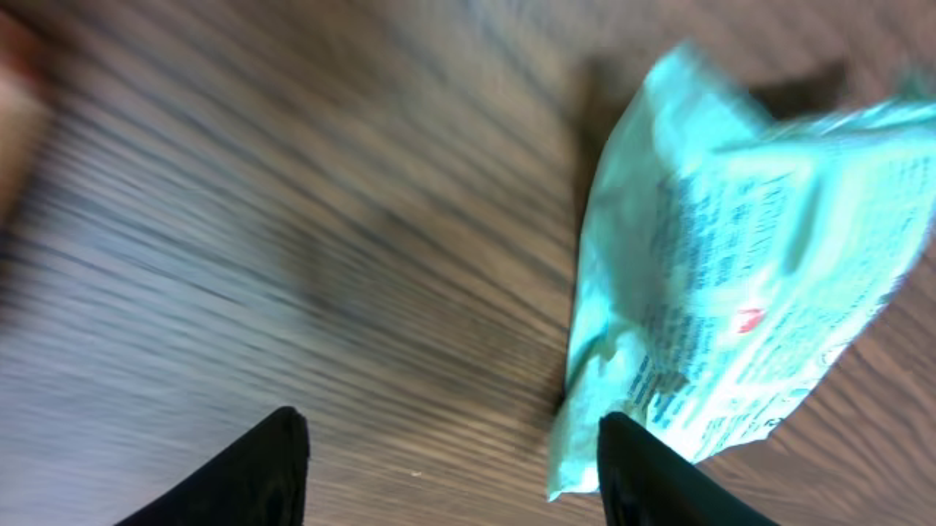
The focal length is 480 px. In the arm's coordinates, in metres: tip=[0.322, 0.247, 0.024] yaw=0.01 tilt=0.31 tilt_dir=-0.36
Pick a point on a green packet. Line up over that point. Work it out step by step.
Green packet: at (755, 231)
Going straight down, the gripper lands at: (430, 343)
Offset right in the image ≈ 0.062 m
Offset up in the image ≈ 0.035 m
Image right, in the arm's axes = (cos(yaw), sin(yaw)) = (cos(0.01), sin(0.01)) = (1.000, 0.010)
Image up, in the arm's axes = (-sin(yaw), cos(yaw)) = (-0.010, 1.000)
Move = offset right × image right + offset up × image up = 0.062 × (1.000, 0.010) + 0.035 × (-0.010, 1.000) = (0.062, 0.036) m
Target = tip + move = (0.322, 0.247) + (0.062, 0.036) = (0.384, 0.283) m
Length of the move = √(0.062² + 0.036²) = 0.072 m
Lined up to begin with (within 0.02 m)? 0.072 ≥ 0.02, so no
